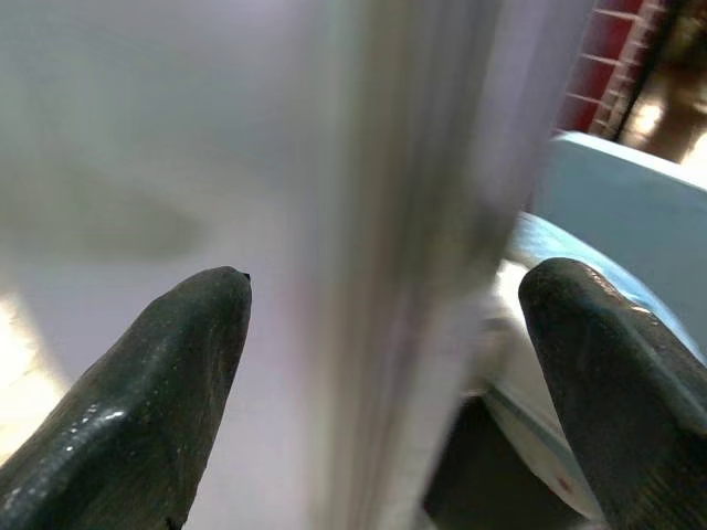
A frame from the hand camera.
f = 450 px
Q1. Can you tell if the spot at pixel (611, 331) is more than 100 mm away from the camera?
Options: No | Yes
A1. No

Q2. Check whether the distance from the camera to the spot at pixel (588, 359) is below 100 mm.
Options: No | Yes
A2. Yes

Q3. Q: distance between the spot at pixel (210, 375) and the spot at pixel (684, 388)?
Options: 72 mm | 153 mm
A3. 72 mm

Q4. Which one is closer up, the spot at pixel (555, 332) or the spot at pixel (684, 388)?
Options: the spot at pixel (555, 332) | the spot at pixel (684, 388)
A4. the spot at pixel (684, 388)

